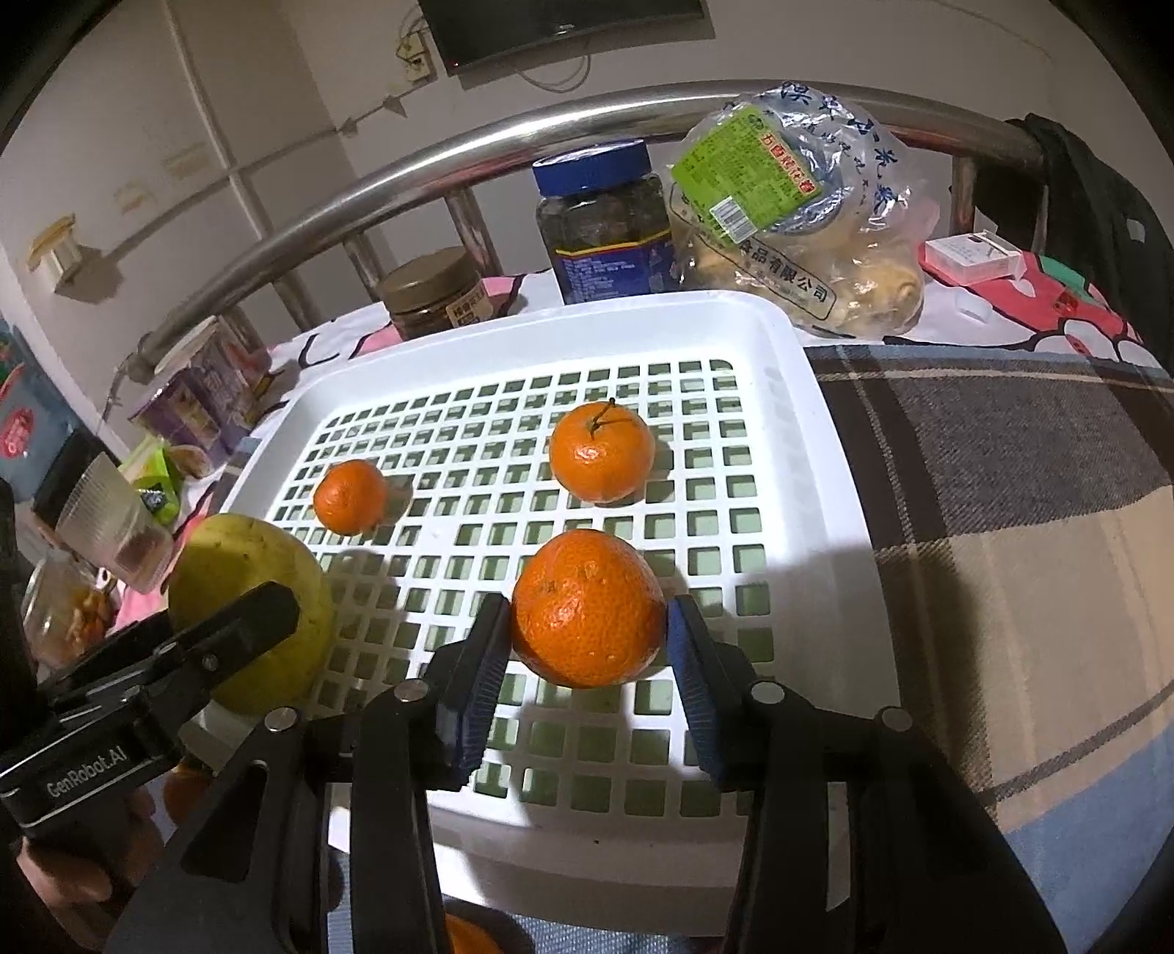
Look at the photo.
From the camera's view, can you rule out the tangerine at pixel 588,606 being to the left of the bagged snack?
=> no
If a depth image from this camera shows near things brighter, would the tangerine at pixel 588,606 appear darker than the bagged snack?
=> no
After a horizontal flip of the picture, which one should I tell a viewer is the rightmost, the tangerine at pixel 588,606 or the bagged snack?
=> the tangerine
